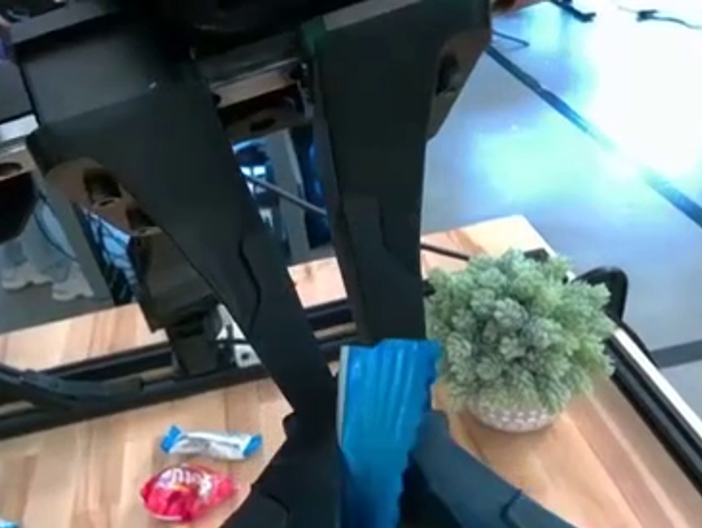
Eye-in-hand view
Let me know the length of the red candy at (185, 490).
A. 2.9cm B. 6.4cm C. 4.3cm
B
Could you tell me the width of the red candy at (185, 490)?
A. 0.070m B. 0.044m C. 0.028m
B
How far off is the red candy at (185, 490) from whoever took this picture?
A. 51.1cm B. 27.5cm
A
